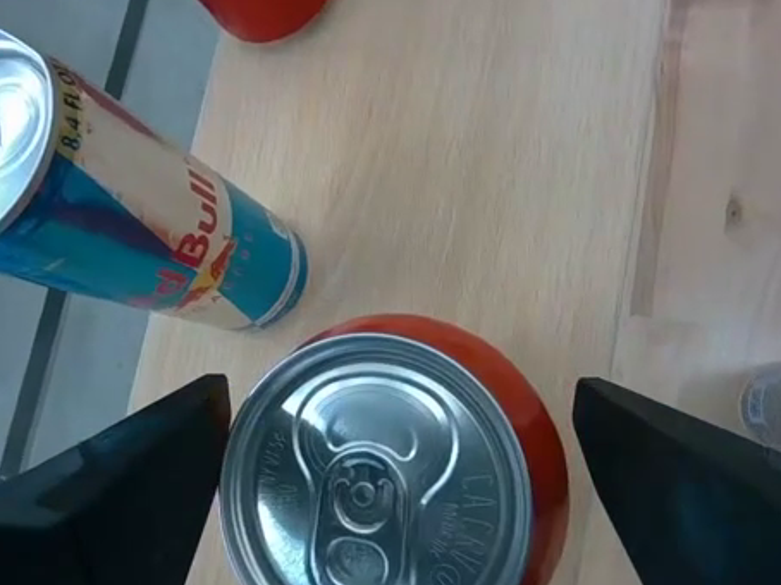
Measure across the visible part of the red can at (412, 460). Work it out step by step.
True size ≈ 5.7 cm
Endpoints: (226, 460), (565, 460)
Size in the image = 565 − 226 = 339 px
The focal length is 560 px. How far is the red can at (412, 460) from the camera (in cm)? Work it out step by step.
Depth = focal length × true size ÷ size in the image = 560 × 5.7 ÷ 339 = 9.4 cm
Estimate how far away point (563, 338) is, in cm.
19.8
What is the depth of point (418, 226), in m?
0.221
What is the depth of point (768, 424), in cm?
26.5
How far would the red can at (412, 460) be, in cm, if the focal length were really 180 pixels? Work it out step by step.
Depth = focal length × true size ÷ size in the image = 180 × 5.7 ÷ 339 = 3.0 cm
